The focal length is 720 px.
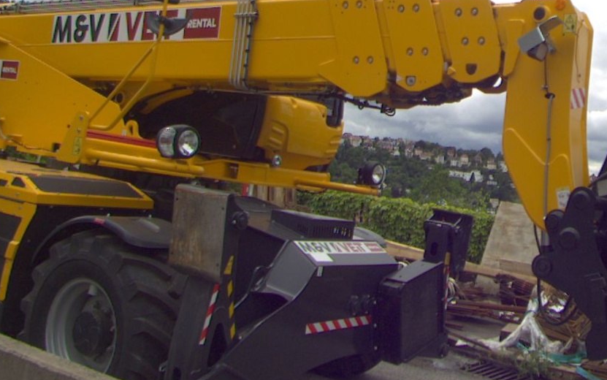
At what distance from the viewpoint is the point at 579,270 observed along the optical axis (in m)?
2.91

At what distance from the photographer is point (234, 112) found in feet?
18.1

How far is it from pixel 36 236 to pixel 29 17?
2.81 metres

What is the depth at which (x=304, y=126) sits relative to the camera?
5573 mm

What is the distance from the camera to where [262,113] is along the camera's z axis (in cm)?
536

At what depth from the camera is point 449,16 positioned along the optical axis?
12.8 feet

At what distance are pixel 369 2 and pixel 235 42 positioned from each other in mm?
1044

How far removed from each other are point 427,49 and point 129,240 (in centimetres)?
183

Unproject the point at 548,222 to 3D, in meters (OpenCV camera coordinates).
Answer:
(1.22, 0.16, 3.47)

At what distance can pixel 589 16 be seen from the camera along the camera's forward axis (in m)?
3.64

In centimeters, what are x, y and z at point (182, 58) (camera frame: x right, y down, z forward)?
(-79, -87, 519)

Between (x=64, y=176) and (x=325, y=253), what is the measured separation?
189cm

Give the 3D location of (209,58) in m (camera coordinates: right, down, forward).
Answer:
(-0.60, -0.84, 5.03)

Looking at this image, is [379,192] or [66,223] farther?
[379,192]

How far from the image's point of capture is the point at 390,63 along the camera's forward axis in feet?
13.5

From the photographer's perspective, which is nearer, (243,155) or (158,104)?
(243,155)

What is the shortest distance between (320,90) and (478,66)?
1.14m

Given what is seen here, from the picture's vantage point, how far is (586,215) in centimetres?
294

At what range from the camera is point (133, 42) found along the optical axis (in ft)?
18.1

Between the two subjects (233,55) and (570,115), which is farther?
(233,55)

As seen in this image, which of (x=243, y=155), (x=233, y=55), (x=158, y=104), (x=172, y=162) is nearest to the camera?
(x=172, y=162)

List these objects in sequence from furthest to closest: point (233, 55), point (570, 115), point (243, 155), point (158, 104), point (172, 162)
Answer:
point (158, 104) → point (243, 155) → point (233, 55) → point (172, 162) → point (570, 115)

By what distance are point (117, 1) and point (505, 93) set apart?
3.43 meters
